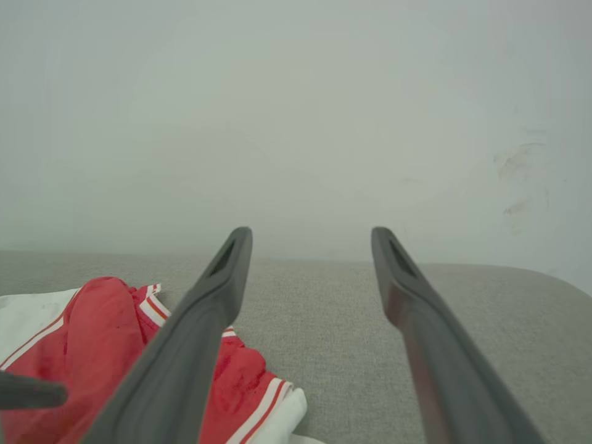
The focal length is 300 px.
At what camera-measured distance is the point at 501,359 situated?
25.8 cm

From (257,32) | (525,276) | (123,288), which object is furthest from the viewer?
(257,32)

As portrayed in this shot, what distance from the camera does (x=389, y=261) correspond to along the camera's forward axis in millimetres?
87

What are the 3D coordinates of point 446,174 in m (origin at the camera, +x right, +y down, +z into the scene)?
(0.276, -0.087, 0.538)

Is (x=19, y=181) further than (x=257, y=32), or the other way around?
(x=19, y=181)

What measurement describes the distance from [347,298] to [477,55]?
1.443 ft

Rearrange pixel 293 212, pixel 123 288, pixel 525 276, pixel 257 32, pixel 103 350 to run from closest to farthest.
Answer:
pixel 103 350 → pixel 123 288 → pixel 525 276 → pixel 257 32 → pixel 293 212

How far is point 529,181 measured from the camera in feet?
1.72

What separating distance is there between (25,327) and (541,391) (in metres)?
0.48

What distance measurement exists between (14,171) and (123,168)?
265 millimetres

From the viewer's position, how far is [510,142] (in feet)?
1.65

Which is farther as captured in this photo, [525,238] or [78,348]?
[525,238]

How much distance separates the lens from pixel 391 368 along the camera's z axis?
9.93 inches

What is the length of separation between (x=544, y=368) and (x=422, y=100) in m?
0.42

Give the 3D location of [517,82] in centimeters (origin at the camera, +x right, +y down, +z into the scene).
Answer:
(36.2, -22.8, 46.6)

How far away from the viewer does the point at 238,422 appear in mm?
203

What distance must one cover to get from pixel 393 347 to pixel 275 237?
0.39m

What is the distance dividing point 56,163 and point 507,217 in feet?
3.00

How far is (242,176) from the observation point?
0.59 m

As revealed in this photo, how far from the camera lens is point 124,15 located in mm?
505

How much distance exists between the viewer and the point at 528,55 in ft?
1.47

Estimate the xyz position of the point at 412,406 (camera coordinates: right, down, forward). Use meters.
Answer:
(0.088, 0.140, 0.222)

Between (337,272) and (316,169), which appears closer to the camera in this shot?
(337,272)
